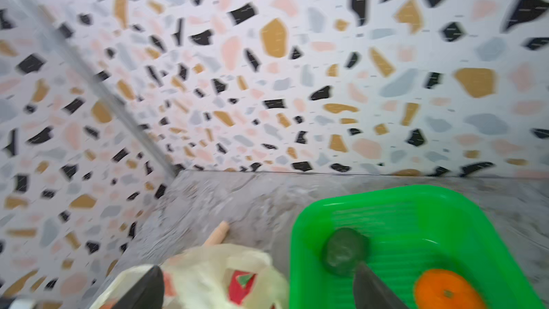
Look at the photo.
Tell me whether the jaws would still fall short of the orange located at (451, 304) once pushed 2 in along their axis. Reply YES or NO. YES
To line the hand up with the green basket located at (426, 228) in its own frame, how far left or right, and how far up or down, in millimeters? Shift 277 mm right and 197 mm down.
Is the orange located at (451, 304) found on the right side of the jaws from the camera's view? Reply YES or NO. YES
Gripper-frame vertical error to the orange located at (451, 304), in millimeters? Go 208 mm down.
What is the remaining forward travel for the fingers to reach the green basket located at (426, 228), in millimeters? Still 218 mm.
